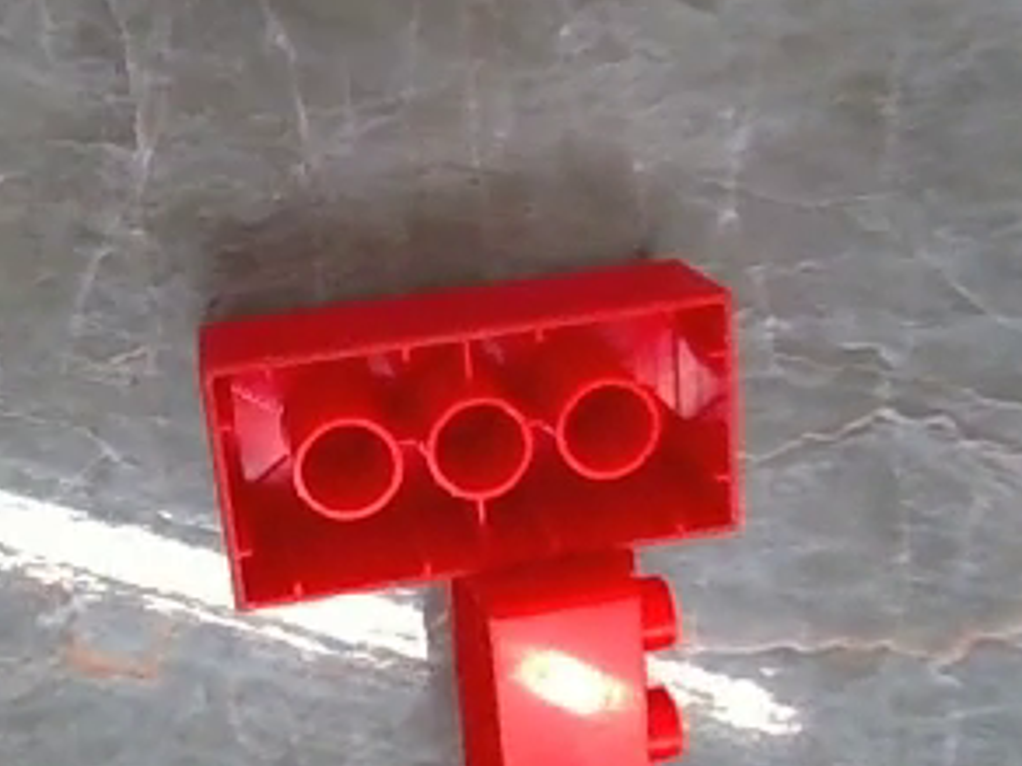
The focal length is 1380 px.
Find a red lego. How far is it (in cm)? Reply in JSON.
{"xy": [453, 431], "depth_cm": 17.4}
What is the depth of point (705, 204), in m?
0.19
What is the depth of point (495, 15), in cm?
17.5
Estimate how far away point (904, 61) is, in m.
0.18
